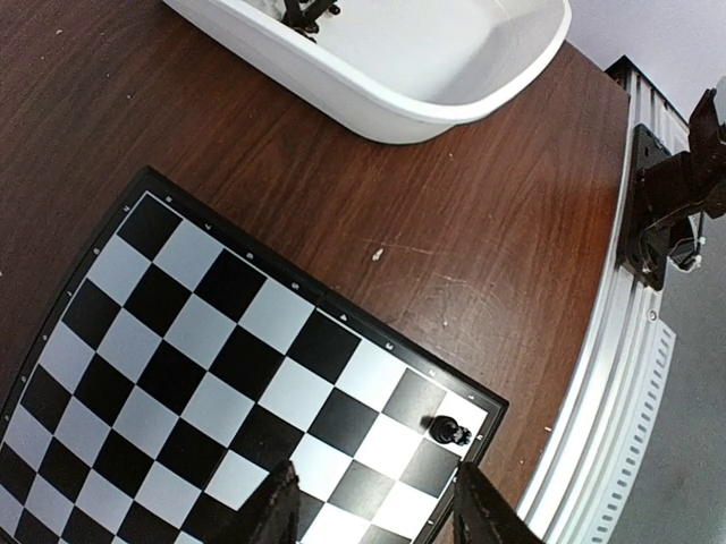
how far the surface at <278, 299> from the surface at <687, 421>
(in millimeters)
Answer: around 428 millimeters
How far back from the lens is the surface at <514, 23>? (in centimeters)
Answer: around 30.5 centimeters
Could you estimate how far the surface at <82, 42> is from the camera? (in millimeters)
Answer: around 216 millimeters
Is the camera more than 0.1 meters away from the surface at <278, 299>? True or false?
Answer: true
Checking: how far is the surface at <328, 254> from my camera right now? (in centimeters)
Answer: around 23.8 centimeters
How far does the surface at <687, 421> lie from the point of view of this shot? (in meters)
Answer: around 0.299 meters
